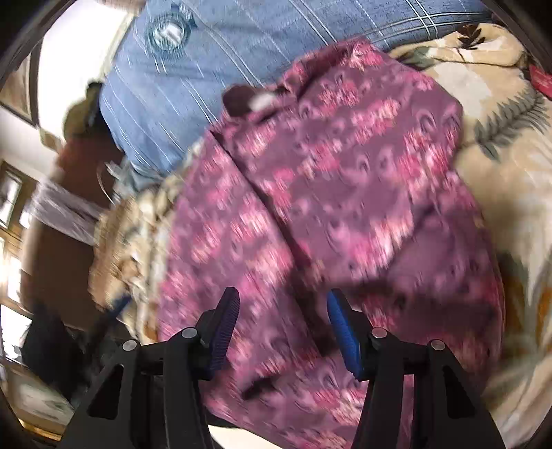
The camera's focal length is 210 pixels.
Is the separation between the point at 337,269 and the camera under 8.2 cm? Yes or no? No.
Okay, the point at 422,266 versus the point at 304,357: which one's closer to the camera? The point at 422,266.
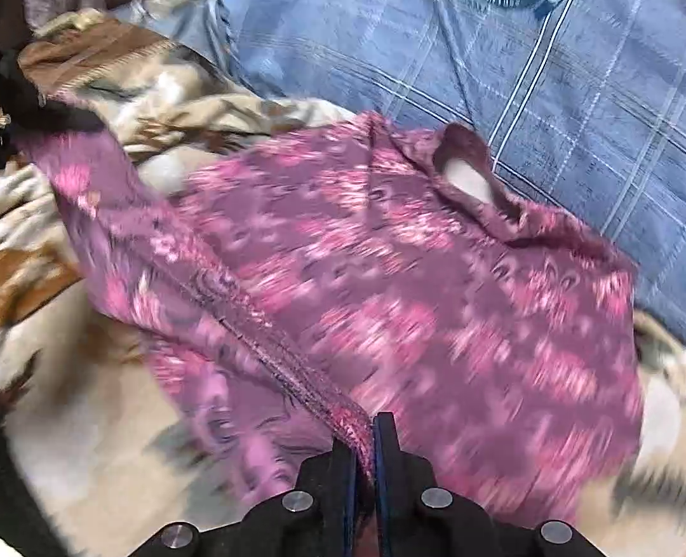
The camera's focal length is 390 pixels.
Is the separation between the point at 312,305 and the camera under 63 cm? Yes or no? Yes.
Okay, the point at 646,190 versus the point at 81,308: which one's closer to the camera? The point at 81,308.
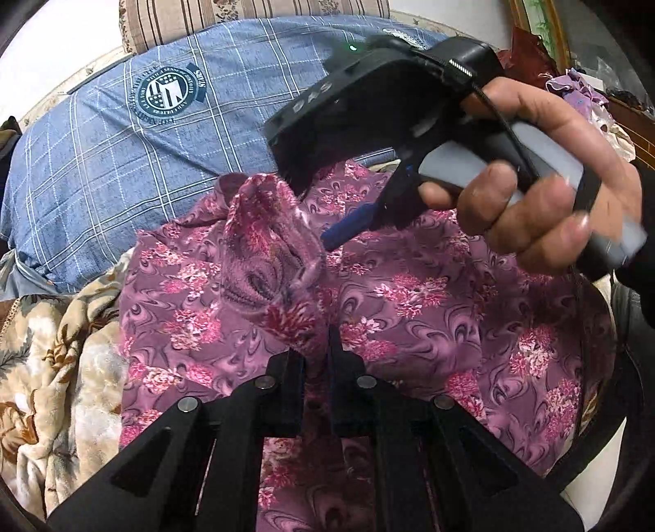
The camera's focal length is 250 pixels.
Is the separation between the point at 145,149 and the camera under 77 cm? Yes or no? Yes.
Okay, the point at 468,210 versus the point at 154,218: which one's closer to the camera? The point at 468,210.
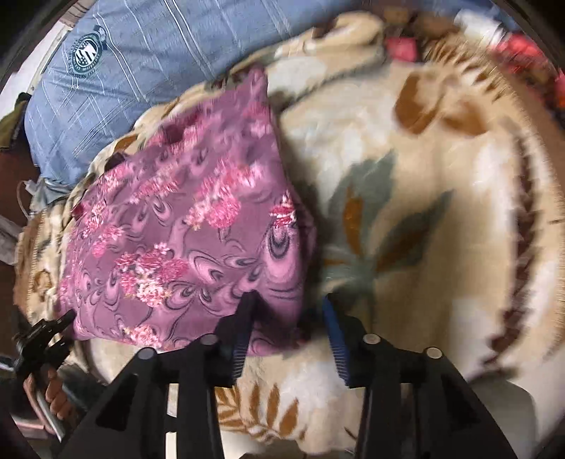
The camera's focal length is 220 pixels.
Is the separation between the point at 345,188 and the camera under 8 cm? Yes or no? No.
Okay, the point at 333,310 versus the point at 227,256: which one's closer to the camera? The point at 333,310.
